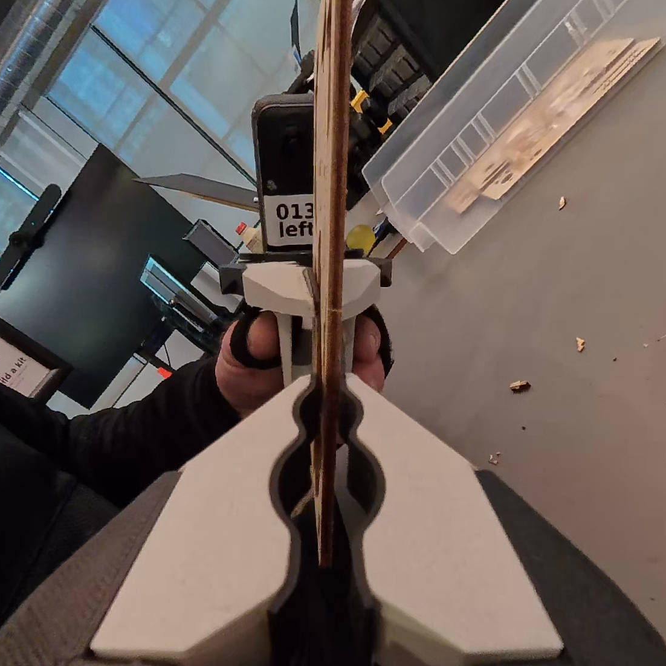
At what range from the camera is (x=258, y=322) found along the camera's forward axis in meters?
0.237

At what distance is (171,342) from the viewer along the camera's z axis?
4249mm

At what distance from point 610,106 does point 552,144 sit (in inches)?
1.90

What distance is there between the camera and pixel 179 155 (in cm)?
491.4

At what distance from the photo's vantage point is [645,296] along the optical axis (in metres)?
0.251

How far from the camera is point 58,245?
11.505ft

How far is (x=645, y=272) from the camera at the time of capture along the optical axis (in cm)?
26.5

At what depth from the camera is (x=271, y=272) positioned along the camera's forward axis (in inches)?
8.32

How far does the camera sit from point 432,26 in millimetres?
674

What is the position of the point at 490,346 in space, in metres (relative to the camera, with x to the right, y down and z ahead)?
(0.106, 0.012, 0.330)

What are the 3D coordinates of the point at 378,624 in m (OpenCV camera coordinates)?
(0.007, 0.042, 0.064)

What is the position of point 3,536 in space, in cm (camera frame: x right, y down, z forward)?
(-16.5, 10.2, 22.7)

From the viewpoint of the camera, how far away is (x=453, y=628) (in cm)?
6.0

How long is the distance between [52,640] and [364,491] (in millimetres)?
62
